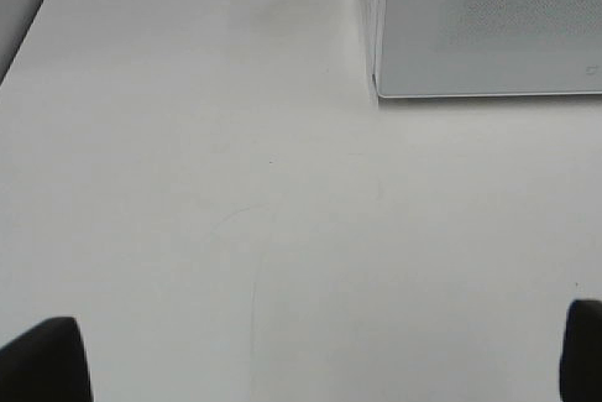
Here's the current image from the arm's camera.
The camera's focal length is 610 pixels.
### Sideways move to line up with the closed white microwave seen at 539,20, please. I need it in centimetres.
Right 17.1 centimetres.

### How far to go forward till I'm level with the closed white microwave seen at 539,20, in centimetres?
39.6 centimetres.

